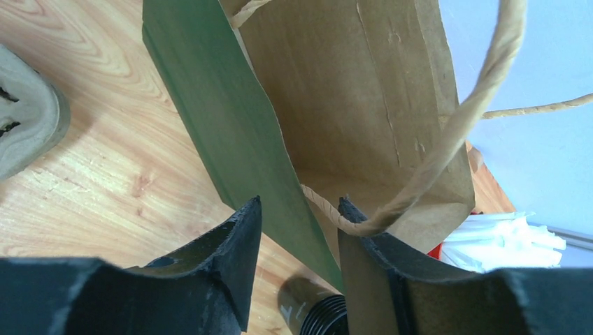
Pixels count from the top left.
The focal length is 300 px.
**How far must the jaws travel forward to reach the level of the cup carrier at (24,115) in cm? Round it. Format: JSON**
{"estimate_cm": 11}

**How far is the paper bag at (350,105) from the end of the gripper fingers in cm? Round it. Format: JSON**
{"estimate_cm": 13}

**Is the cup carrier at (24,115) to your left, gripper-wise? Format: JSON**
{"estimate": true}

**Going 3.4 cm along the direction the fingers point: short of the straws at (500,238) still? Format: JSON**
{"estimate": true}

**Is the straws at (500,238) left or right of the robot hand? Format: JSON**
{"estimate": "right"}

